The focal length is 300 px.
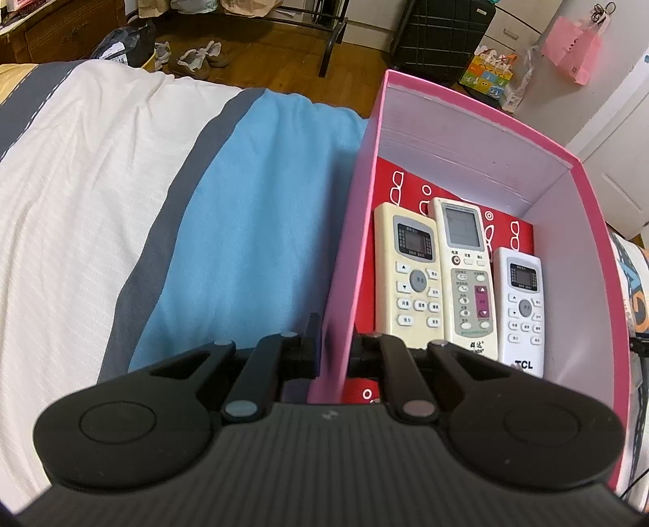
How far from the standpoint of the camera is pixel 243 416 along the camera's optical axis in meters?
0.058

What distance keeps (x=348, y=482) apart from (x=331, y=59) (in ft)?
4.741

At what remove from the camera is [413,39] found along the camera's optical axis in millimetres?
1054

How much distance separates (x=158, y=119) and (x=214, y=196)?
0.138 metres

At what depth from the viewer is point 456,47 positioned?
3.437 ft

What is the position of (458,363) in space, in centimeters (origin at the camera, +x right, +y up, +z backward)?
(3.8, -3.2, -7.8)

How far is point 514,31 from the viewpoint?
1031mm

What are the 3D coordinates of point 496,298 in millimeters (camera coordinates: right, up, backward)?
(144, -40, -229)

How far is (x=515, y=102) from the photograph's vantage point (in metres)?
1.305

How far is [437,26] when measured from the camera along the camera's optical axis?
97.3cm

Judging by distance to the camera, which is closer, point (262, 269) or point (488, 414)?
point (488, 414)

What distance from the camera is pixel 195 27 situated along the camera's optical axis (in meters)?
1.100

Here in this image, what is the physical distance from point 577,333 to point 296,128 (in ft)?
1.098

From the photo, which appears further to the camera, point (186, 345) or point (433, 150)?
point (433, 150)

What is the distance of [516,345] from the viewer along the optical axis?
0.691 ft

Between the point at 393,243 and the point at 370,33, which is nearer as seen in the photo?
the point at 393,243

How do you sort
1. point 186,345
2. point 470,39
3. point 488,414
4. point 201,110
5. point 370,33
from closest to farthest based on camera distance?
point 488,414, point 186,345, point 201,110, point 470,39, point 370,33

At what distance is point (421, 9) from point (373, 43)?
39.2cm

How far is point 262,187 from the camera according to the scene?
0.262 m

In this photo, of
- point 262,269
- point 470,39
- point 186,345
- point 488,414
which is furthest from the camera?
point 470,39

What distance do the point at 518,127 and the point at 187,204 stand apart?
0.978ft

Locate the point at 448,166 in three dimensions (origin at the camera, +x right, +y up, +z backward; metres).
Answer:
(0.115, 0.081, -0.268)

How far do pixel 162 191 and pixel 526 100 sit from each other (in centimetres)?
174.6
